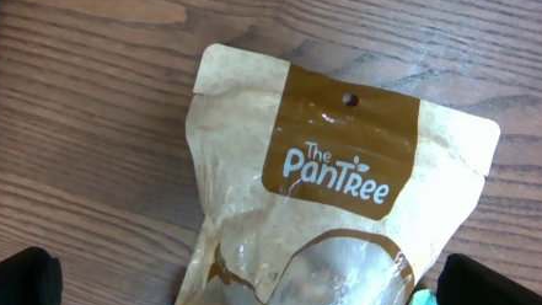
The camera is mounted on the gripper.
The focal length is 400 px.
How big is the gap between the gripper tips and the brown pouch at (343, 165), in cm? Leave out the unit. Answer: 10.0
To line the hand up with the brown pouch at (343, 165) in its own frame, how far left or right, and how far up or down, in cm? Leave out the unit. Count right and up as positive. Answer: (4.5, -2.2)
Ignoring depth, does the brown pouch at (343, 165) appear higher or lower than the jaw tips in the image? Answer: higher
